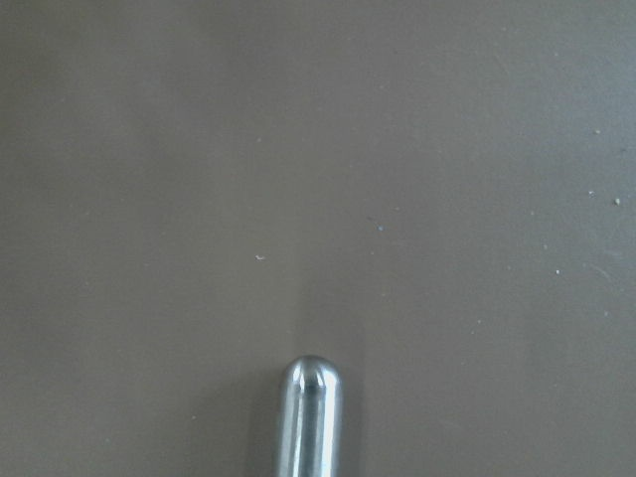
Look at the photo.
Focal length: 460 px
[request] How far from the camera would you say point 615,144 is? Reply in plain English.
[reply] Estimated at 203 millimetres.
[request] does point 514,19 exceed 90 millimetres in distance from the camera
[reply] Yes
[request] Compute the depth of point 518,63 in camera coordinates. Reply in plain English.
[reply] It's 202 millimetres away.
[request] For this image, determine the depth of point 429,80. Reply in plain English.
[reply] Maybe 199 millimetres.
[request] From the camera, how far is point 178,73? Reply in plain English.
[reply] Roughly 193 millimetres from the viewpoint.
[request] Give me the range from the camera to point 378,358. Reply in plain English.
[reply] The depth is 191 millimetres.
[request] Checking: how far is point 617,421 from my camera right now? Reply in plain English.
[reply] 195 millimetres, roughly.
